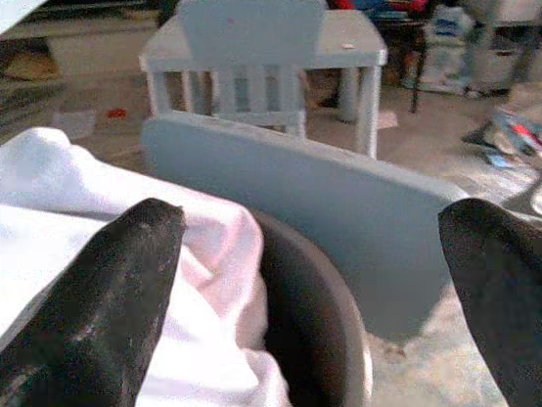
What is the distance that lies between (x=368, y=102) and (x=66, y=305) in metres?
1.155

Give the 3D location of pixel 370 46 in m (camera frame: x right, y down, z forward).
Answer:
(0.275, -0.433, 1.072)

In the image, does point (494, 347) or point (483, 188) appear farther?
point (483, 188)

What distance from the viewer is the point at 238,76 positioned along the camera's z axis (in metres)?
1.061

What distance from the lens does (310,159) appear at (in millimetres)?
346

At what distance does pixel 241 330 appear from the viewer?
0.272 metres

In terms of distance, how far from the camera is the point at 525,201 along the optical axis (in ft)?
3.518

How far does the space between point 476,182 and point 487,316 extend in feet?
4.403

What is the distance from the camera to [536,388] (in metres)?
0.067

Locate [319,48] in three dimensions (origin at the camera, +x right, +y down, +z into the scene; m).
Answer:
(0.134, -0.426, 1.074)

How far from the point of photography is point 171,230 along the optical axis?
0.095 meters

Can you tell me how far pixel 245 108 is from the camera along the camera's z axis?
114.3cm

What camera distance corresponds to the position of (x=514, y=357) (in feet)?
0.240

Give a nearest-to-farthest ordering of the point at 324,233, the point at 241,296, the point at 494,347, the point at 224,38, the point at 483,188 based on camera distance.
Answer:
the point at 494,347 < the point at 241,296 < the point at 324,233 < the point at 224,38 < the point at 483,188

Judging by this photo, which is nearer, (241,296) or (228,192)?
(241,296)

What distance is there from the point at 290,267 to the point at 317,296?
1.48 inches

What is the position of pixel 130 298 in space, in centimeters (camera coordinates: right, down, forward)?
(-2.5, 1.7, 7.2)

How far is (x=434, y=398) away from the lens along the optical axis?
0.811m

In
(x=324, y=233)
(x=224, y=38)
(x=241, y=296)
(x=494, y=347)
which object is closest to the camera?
(x=494, y=347)

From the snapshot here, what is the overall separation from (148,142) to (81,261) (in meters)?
0.394

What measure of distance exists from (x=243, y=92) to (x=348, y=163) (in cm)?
83.5

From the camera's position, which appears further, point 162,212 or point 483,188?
point 483,188

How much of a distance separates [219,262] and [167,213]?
202 millimetres
